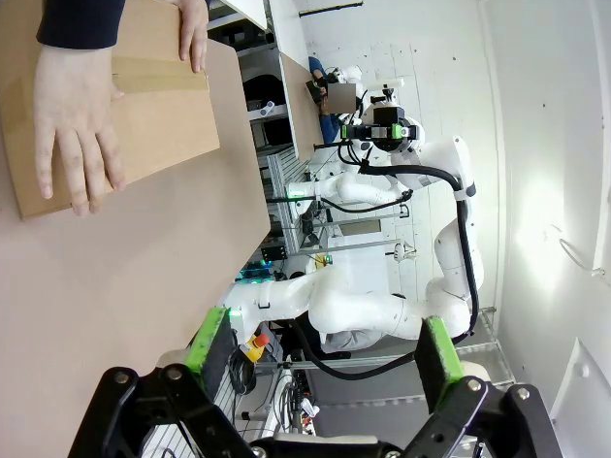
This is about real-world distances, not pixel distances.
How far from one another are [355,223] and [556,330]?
1.959 metres

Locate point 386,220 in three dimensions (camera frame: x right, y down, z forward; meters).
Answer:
(0.666, -0.069, 2.845)

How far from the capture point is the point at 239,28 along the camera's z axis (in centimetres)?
267.1

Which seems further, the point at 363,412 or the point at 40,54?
the point at 363,412

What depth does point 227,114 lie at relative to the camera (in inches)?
35.09

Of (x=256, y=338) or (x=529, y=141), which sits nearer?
(x=256, y=338)

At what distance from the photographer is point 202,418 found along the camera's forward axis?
0.079 meters

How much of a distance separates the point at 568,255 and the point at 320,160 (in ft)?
6.835

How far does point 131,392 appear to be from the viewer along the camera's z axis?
8.7 cm

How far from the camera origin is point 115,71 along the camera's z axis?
33.0 cm

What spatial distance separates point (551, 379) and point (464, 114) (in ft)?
8.456

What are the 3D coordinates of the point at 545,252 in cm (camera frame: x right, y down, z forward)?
(202.2, 19.4, 248.7)

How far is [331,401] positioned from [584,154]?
2.955m

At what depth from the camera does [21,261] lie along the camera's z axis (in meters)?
0.290

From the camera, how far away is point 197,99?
20.45 inches

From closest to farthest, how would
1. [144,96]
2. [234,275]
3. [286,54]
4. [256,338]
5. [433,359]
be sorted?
1. [433,359]
2. [144,96]
3. [234,275]
4. [256,338]
5. [286,54]

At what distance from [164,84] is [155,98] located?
0.106 ft

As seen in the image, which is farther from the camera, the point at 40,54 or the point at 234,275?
the point at 234,275

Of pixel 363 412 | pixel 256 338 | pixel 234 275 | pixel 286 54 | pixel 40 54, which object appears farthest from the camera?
pixel 363 412

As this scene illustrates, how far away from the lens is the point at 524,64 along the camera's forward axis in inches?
91.31

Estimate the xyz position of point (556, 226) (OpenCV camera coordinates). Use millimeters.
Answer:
(1980, -25, 2293)

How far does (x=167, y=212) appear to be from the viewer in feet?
1.935

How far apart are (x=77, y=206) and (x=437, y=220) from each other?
3.175 m
